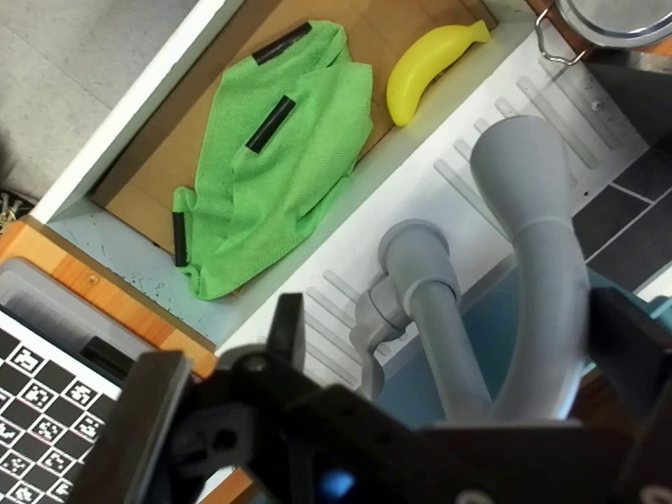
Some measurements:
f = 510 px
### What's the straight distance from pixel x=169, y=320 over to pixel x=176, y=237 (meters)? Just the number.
0.082

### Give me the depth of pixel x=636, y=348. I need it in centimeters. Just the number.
12.9

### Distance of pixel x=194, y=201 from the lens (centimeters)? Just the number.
42.7

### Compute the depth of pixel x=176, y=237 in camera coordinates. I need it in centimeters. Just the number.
44.1

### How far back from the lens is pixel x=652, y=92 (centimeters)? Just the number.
27.6

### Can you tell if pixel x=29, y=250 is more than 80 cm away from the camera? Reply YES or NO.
NO

